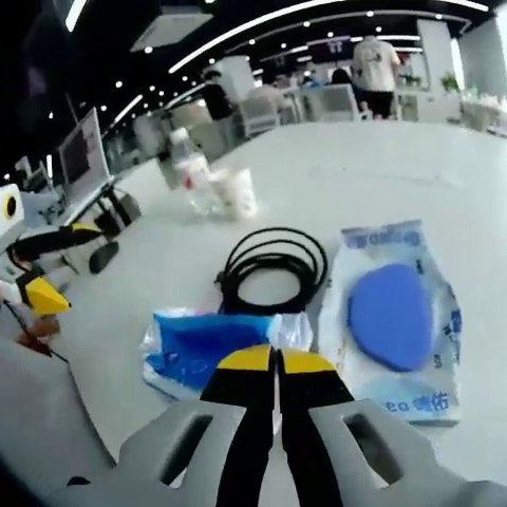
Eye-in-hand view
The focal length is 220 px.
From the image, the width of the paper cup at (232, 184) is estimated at 5.8 centimetres.
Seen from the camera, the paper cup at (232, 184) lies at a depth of 32.7 centimetres.
